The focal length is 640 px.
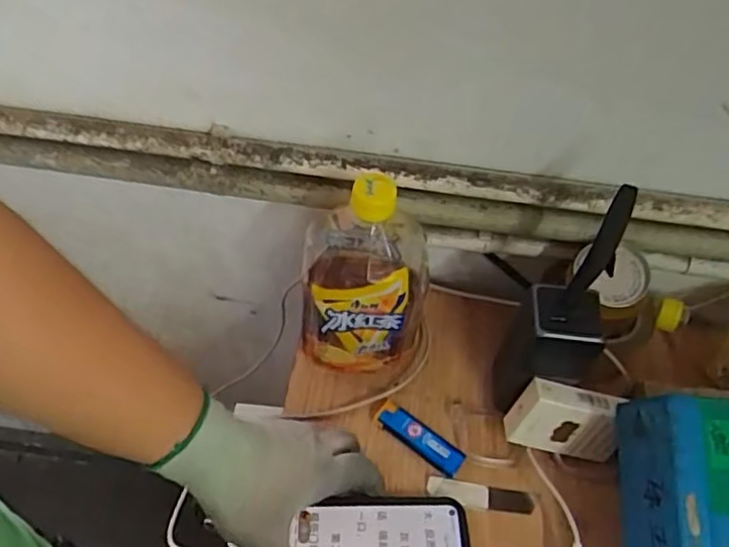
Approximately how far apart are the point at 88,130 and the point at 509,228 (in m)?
0.353

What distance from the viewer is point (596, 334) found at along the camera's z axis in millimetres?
457

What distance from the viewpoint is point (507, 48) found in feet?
1.466

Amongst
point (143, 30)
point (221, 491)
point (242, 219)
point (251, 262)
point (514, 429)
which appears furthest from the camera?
point (251, 262)

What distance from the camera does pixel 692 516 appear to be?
39.2cm

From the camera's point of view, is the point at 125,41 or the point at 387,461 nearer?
the point at 125,41

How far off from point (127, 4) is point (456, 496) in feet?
1.452

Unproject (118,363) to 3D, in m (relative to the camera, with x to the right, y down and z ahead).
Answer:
(-0.138, 0.051, 0.356)

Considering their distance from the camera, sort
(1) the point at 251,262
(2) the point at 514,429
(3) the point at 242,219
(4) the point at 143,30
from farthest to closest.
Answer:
(1) the point at 251,262 > (3) the point at 242,219 > (2) the point at 514,429 > (4) the point at 143,30

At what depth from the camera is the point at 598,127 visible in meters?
0.523

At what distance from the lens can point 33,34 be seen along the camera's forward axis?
0.473 m

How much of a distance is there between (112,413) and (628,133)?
44.5 cm

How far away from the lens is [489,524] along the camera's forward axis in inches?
19.72

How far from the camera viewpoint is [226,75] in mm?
482

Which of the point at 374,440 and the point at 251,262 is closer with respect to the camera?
the point at 374,440

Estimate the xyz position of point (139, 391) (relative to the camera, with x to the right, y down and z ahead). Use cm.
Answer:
(-13.0, 6.8, 36.9)

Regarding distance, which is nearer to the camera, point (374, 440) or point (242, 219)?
point (374, 440)

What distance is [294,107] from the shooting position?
0.499 metres

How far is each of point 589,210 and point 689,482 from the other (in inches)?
8.51

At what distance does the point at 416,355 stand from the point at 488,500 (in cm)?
13.6

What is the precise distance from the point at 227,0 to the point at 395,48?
0.120 metres

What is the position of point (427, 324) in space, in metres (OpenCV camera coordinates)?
(0.058, 0.047, 0.590)

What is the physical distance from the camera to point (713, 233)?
0.520m
